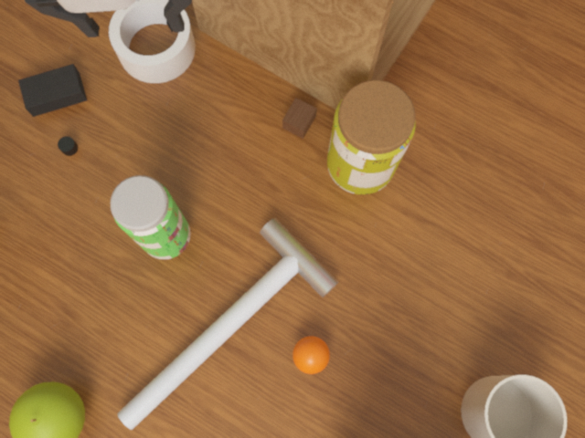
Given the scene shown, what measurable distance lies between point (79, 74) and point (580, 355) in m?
0.73

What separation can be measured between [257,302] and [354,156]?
20.8 cm

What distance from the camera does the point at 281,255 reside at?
2.510 ft

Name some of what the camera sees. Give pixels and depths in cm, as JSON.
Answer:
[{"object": "cap", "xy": [68, 146], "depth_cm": 79.8}]

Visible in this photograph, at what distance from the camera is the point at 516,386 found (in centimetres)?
73.9

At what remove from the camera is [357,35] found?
25.34 inches

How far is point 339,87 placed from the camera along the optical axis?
2.521 ft

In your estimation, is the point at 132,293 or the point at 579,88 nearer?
the point at 132,293

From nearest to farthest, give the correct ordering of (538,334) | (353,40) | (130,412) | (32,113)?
(353,40) → (130,412) → (538,334) → (32,113)

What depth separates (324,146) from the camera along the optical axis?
2.683 feet

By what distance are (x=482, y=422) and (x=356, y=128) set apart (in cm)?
33.4

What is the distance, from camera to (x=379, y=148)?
654 millimetres

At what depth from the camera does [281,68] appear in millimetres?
818

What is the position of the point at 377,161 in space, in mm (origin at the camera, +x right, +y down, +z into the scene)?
(91, -61, 678)

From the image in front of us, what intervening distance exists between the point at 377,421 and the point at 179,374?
0.769ft

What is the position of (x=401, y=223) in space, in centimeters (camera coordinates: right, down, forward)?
(13.7, 0.5, 79.3)

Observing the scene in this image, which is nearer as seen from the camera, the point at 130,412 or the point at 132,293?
the point at 130,412

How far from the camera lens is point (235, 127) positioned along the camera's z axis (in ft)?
2.70
